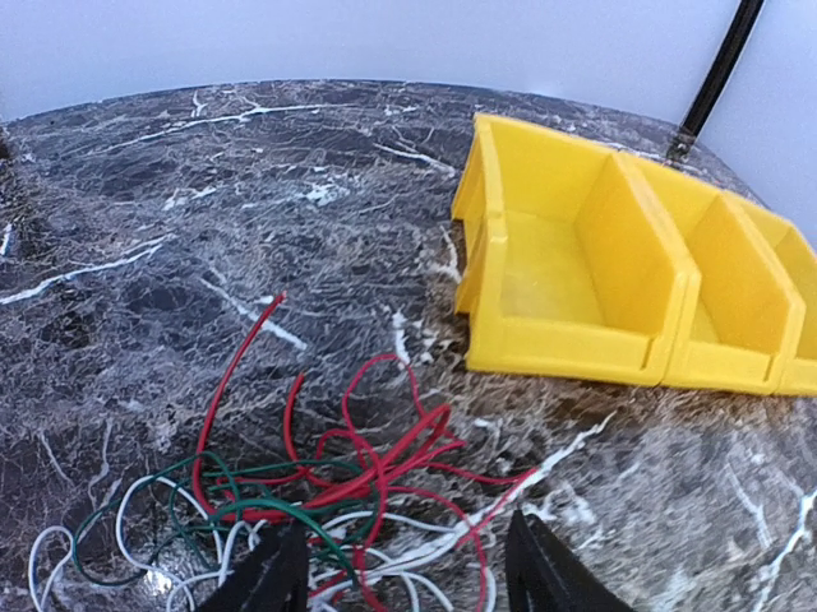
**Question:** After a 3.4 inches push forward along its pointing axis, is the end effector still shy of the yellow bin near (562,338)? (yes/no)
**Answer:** Yes.

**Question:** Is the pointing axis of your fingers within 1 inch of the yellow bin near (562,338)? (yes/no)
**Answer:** No.

